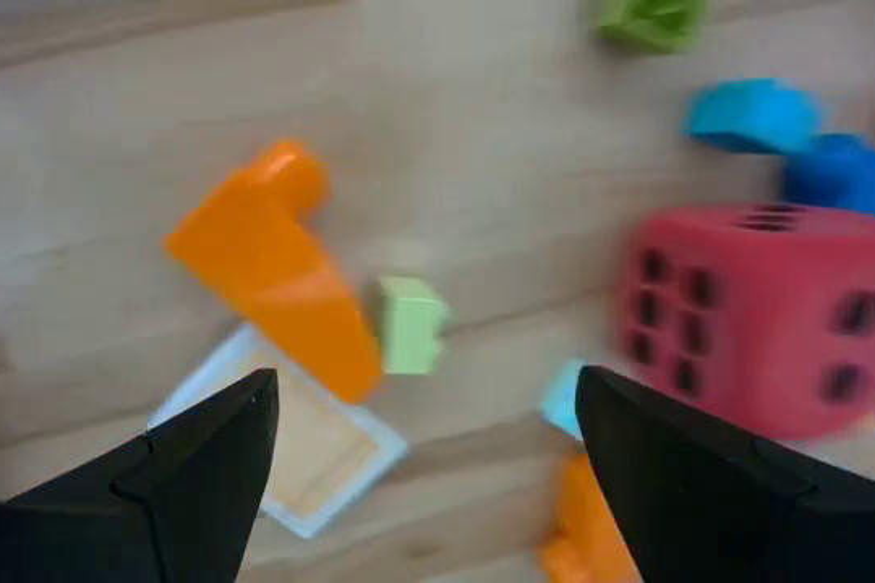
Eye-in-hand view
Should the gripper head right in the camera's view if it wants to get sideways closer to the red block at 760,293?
Yes
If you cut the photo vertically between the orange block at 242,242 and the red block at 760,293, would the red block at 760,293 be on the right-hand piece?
Yes
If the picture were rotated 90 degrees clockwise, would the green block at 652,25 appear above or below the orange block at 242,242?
Below
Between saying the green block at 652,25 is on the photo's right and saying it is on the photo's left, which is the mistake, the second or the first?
The second
